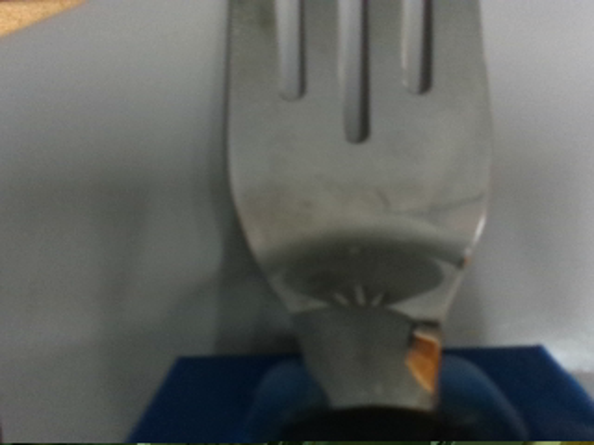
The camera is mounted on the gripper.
**distance from camera to the spot at pixel (x=444, y=43)?**
Around 9.5 centimetres

**What distance is there between the spot at pixel (x=574, y=73) and the spot at pixel (x=143, y=97)?**
Around 7.4 centimetres

**Give me the direct distance from the spot at pixel (x=498, y=236) to the spot at pixel (x=396, y=73).**
Around 3.2 centimetres

**need distance the spot at pixel (x=542, y=206) to the spot at pixel (x=450, y=342)**
Around 2.7 centimetres

**Estimate depth: the spot at pixel (x=574, y=73).**
Around 9.7 centimetres

**How far away from the viewer does the spot at pixel (x=542, y=206) sit?**
Around 9.2 centimetres

**Let me know the depth of the spot at pixel (x=396, y=73).**
Around 9.5 centimetres

**What's the z-distance of the spot at pixel (x=450, y=342) from the camera?**
Around 8.8 centimetres

